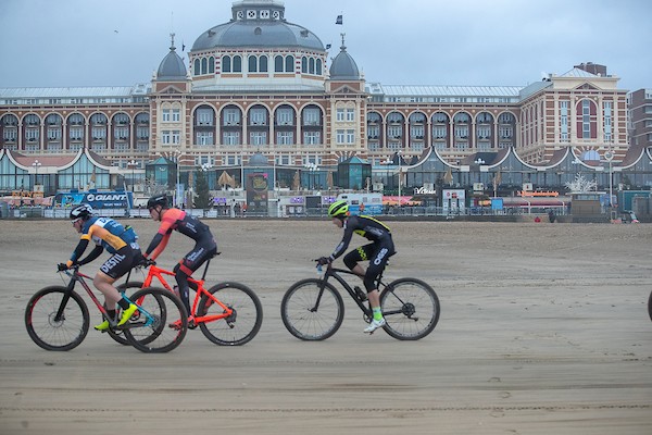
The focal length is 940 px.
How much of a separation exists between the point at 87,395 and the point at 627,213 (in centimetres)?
6667

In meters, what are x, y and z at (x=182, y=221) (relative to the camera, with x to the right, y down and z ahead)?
(-1.73, 0.05, 11.37)

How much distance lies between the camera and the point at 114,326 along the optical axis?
10.9 meters

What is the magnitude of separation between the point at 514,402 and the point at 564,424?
2.51ft

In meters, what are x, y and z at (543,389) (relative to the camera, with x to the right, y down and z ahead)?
(1.99, 1.57, 8.62)

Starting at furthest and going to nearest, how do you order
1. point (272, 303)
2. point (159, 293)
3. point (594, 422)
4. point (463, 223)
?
point (463, 223), point (272, 303), point (159, 293), point (594, 422)

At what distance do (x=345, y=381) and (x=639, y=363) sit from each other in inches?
126

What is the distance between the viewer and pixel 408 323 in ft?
39.1

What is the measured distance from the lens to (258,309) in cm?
1129

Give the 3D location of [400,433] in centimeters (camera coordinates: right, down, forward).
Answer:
(57, 165, 722)

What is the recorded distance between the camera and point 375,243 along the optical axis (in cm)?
1194

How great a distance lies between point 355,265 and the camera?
12008 mm

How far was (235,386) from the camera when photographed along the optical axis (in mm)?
8859

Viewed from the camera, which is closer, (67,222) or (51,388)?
(51,388)

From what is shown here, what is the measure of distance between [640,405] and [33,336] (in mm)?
6772

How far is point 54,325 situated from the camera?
1098cm

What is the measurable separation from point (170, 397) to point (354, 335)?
170 inches

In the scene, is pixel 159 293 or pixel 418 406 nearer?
pixel 418 406

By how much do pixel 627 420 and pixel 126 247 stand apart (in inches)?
237

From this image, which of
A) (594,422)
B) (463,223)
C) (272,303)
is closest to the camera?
(594,422)

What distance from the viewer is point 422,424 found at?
7.45 m

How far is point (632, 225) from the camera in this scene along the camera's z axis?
168 ft
